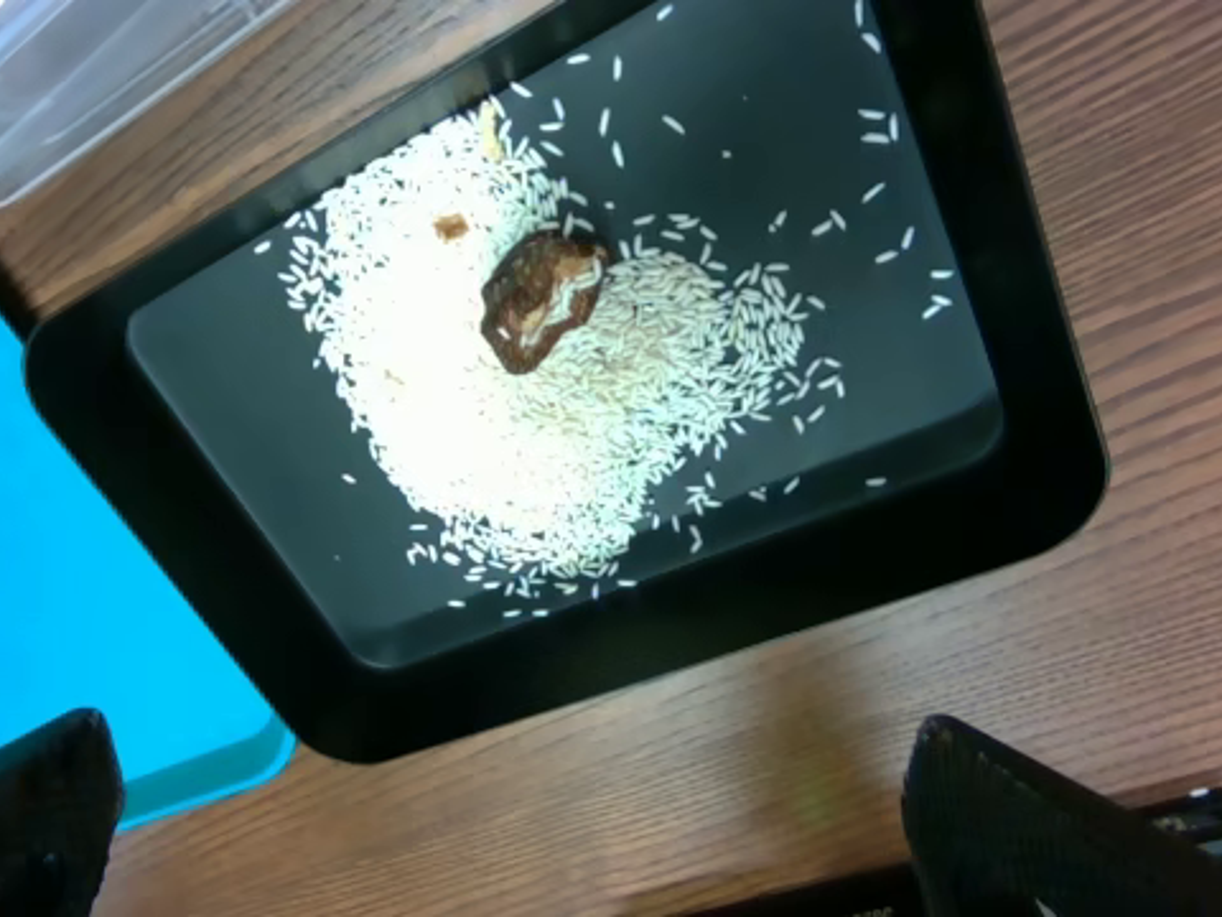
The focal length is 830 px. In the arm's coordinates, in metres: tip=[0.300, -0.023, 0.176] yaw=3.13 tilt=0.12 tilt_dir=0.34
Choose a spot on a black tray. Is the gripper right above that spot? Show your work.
Black tray: at (171, 378)
Spot straight below the gripper: (573, 319)
Offset right in the picture ≈ -0.138 m
Offset up in the picture ≈ -0.031 m
Picture right, in the arm's axes = (cos(yaw), sin(yaw)) = (cos(3.13), sin(3.13)) = (-1.000, 0.012)
Picture up, in the arm's axes = (-sin(yaw), cos(yaw)) = (-0.012, -1.000)
Move = offset right × picture right + offset up × picture up = -0.138 × (-1.000, 0.012) + (-0.031) × (-0.012, -1.000) = (0.138, 0.029) m
Goal = tip + move = (0.300, -0.023) + (0.138, 0.029) = (0.438, 0.006) m
Length of the move = √(0.138² + 0.029²) = 0.141 m
Lined up (within 0.02 m)? 0.141 ≥ 0.02, so no
